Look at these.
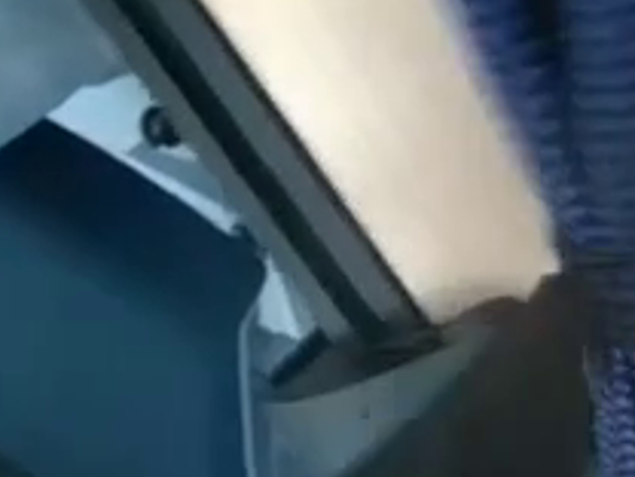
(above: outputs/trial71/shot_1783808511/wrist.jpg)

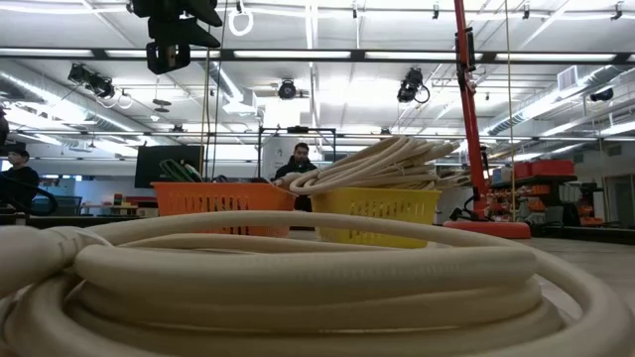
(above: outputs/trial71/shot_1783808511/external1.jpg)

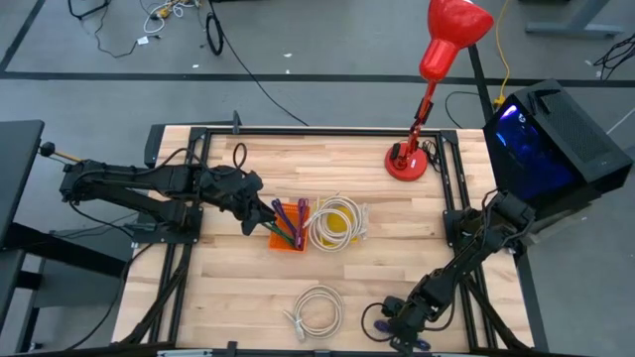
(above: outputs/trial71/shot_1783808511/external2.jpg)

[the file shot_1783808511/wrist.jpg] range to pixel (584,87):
9 centimeters
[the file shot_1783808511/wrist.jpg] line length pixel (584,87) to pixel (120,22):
6 centimeters
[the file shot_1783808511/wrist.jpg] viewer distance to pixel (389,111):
11 centimeters
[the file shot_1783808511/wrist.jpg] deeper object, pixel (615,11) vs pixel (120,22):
pixel (120,22)
